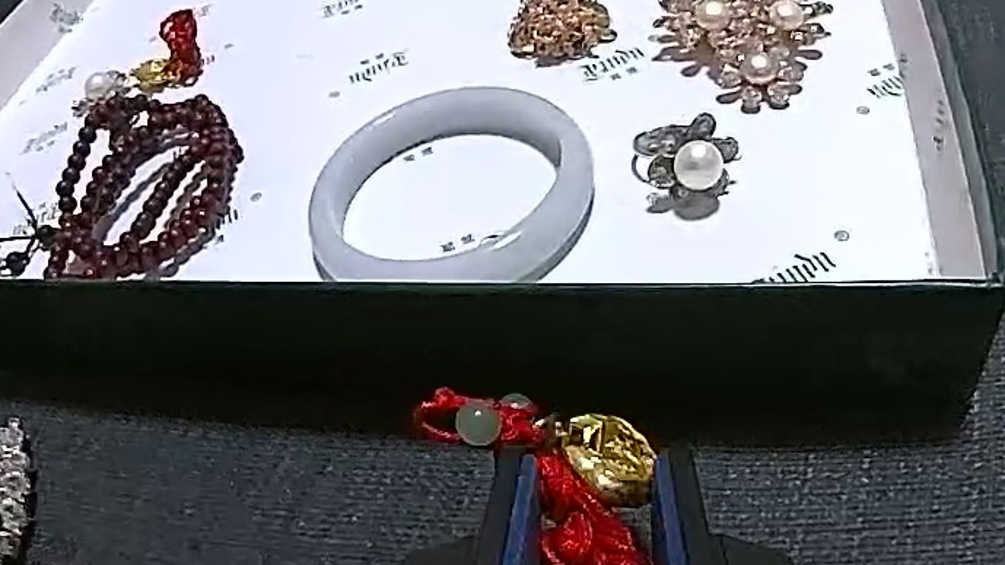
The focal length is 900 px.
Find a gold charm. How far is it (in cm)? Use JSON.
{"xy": [560, 21], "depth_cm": 25.7}
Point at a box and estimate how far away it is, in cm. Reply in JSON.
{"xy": [875, 317], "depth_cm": 14.1}
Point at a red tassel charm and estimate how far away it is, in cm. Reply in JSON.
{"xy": [592, 462], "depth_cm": 12.5}
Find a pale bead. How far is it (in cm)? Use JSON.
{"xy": [697, 165], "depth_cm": 19.5}
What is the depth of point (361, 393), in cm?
17.7
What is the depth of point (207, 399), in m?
0.184
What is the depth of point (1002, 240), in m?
0.141
